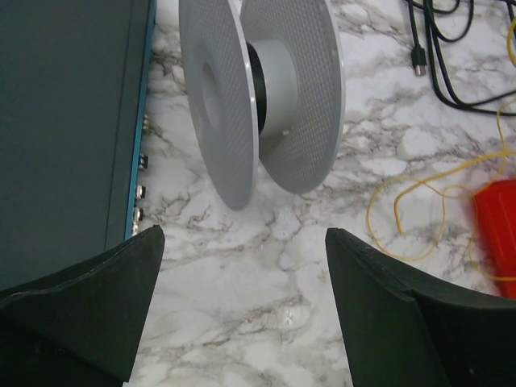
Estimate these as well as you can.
How much approach distance remains between the fingertips and the white perforated plastic spool seen at x=214, y=48?
0.137 m
How far laterally do the gripper fingers have to travel to be aligned with the white perforated plastic spool seen at x=214, y=48?
Left: 0.025 m
